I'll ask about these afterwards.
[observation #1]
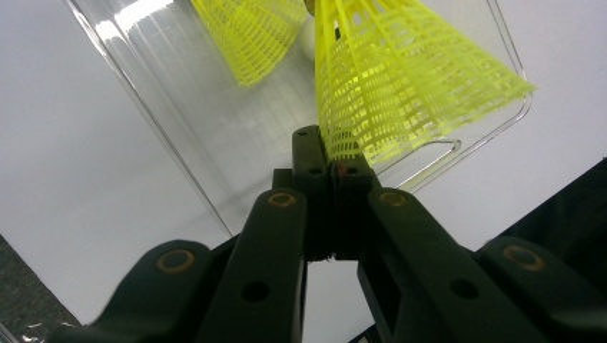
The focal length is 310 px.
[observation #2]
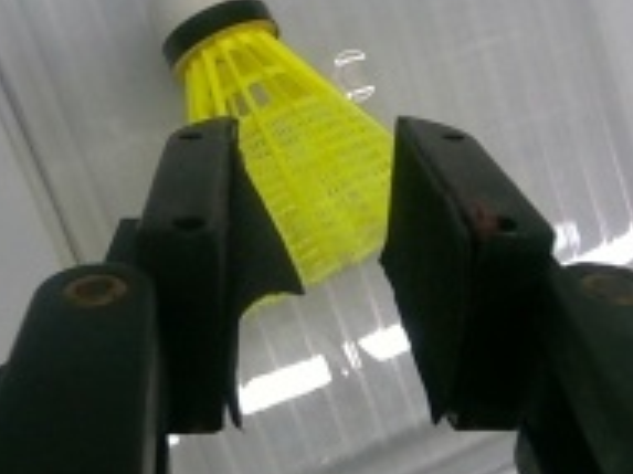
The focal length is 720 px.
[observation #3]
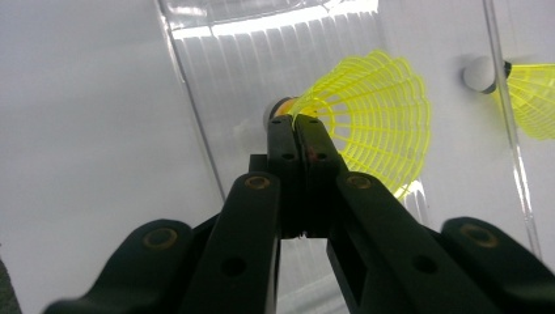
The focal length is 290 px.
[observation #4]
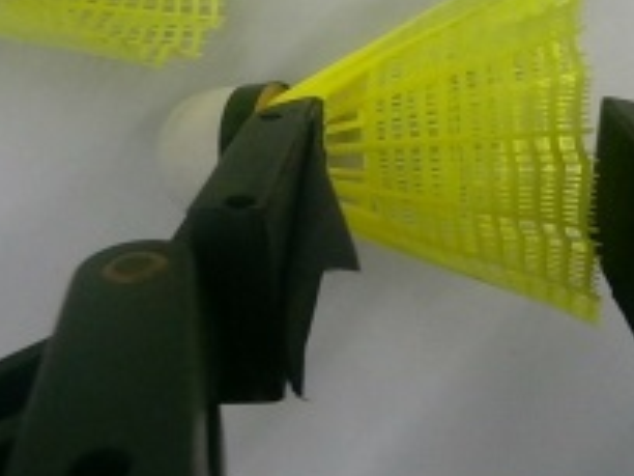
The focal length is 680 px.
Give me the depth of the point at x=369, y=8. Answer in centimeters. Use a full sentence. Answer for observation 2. Along the camera's viewing axis, the point at x=369, y=8 is 19.3 centimetres out.
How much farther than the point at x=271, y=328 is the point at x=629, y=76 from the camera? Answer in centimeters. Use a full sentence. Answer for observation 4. The range offset of the point at x=629, y=76 beyond the point at x=271, y=328 is 5.2 centimetres.
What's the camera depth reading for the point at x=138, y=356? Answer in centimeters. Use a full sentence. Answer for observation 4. In camera coordinates, the point at x=138, y=356 has a depth of 6.8 centimetres.
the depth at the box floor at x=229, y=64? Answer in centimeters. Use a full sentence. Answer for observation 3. The camera sees the box floor at x=229, y=64 at a depth of 18.0 centimetres.
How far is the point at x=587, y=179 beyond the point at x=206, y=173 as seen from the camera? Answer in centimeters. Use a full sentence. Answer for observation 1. Compared with the point at x=206, y=173, the point at x=587, y=179 is farther from the lens by 9.7 centimetres.
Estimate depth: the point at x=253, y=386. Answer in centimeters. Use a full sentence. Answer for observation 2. The distance from the camera to the point at x=253, y=386 is 19.7 centimetres.
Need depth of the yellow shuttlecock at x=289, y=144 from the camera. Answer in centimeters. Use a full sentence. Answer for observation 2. The range from the camera to the yellow shuttlecock at x=289, y=144 is 14.2 centimetres.
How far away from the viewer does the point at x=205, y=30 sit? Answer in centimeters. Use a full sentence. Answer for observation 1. Along the camera's viewing axis, the point at x=205, y=30 is 18.4 centimetres out.
